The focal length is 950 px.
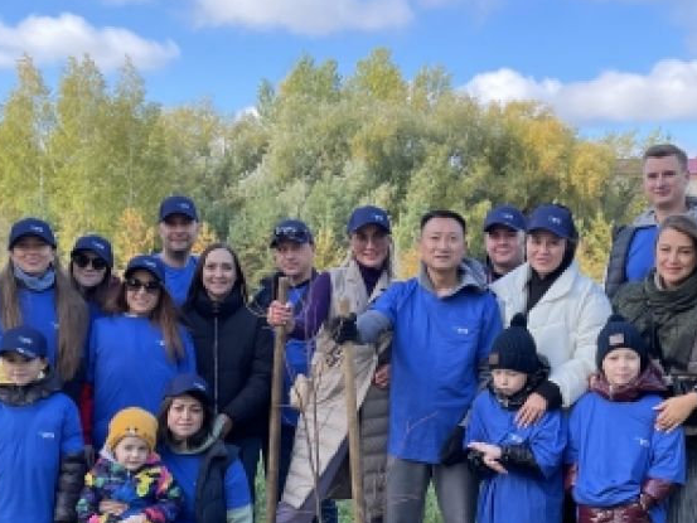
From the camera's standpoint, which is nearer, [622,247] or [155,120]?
[622,247]

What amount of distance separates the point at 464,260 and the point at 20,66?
94.1 ft

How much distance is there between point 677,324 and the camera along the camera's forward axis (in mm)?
4168

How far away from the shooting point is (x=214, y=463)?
434cm

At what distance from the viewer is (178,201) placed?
17.9 ft

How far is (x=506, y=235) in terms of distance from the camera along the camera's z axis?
15.8 ft

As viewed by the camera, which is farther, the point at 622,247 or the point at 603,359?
the point at 622,247

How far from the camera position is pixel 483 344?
450 cm

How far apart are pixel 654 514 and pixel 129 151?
89.2 feet

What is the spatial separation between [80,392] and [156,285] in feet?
2.13

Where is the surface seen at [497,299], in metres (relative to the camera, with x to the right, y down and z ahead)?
(0.72, 0.18, 4.59)

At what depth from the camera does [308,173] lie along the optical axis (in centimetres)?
3747

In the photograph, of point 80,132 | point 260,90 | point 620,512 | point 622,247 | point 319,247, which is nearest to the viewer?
point 620,512

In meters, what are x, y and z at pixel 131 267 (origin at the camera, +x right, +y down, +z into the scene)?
(-1.02, 0.03, 4.54)

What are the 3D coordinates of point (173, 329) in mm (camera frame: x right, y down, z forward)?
(-847, 332, 4607)

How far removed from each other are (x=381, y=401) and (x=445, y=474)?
0.50 meters

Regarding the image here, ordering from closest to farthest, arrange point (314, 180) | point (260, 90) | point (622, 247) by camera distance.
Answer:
point (622, 247) < point (314, 180) < point (260, 90)

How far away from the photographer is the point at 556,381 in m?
4.17

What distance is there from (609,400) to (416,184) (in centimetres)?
3303

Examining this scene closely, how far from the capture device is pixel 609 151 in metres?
42.5

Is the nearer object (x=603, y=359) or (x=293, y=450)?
(x=603, y=359)

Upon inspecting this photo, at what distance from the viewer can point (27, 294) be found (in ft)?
14.8

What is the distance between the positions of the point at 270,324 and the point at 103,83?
2697cm
